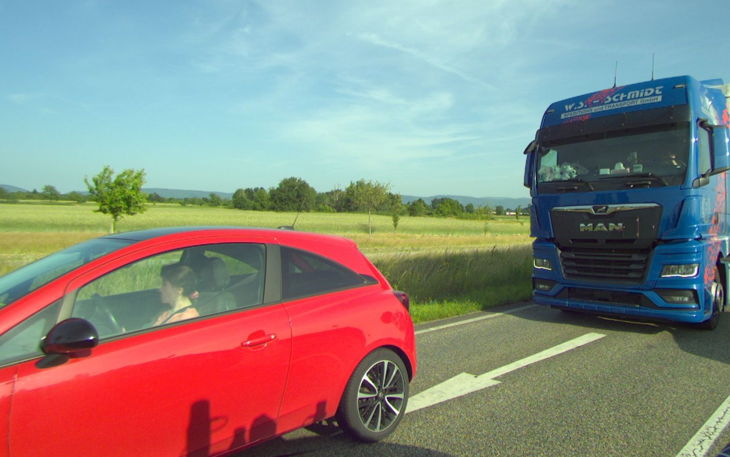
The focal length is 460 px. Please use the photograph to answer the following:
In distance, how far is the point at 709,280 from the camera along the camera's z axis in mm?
6297

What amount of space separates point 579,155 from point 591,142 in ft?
2.19

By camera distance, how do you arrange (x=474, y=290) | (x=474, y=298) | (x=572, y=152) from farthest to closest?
(x=474, y=290) → (x=474, y=298) → (x=572, y=152)

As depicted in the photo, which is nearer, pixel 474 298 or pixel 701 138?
pixel 701 138

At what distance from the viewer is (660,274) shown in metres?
6.43

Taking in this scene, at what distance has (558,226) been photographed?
24.3ft

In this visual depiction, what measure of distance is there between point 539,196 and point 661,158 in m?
1.90

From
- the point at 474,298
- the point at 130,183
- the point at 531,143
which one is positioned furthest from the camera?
the point at 130,183

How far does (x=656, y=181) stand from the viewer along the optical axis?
21.3 feet

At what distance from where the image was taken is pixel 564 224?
736 centimetres

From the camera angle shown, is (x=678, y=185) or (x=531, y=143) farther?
(x=531, y=143)

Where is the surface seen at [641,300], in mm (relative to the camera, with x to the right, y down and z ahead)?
(4055, 1013, 6761)

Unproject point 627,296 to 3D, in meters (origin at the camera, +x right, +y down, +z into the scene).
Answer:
(3.89, 0.97, 6.82)

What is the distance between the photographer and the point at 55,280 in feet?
6.73

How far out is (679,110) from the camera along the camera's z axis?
646 centimetres

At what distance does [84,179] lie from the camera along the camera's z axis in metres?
24.4

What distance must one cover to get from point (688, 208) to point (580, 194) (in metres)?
1.42

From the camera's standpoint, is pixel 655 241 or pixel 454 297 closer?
pixel 655 241

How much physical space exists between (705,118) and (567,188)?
1.96 meters

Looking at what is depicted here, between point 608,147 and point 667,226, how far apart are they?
2.25 meters

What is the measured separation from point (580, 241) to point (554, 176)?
1.14 meters

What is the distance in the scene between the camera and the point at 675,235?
246 inches

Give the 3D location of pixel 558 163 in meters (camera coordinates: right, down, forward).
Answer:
(3.19, -1.04, 7.60)
